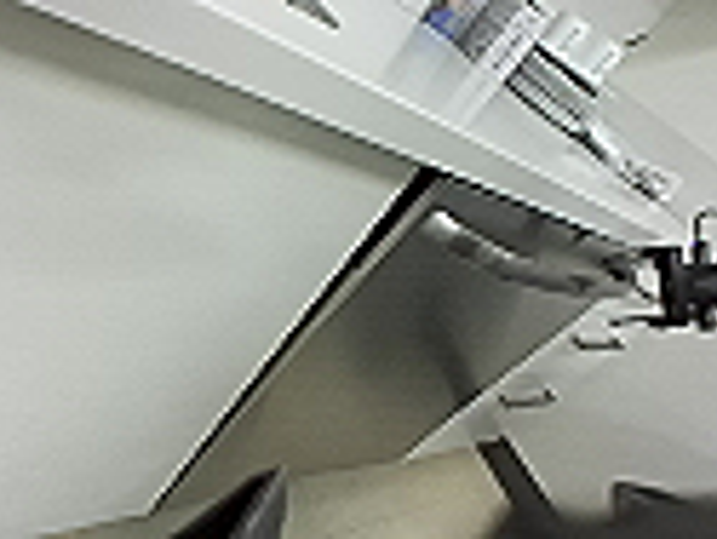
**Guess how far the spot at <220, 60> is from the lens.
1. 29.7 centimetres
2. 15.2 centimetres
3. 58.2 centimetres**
1

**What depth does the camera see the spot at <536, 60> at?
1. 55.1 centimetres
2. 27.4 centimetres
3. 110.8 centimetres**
3

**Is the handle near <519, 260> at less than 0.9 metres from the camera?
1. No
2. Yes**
2

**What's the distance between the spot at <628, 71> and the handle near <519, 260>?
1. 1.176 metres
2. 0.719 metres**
1

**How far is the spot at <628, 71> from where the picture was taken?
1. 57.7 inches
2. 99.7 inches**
1

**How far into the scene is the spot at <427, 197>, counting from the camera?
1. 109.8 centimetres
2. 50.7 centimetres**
2

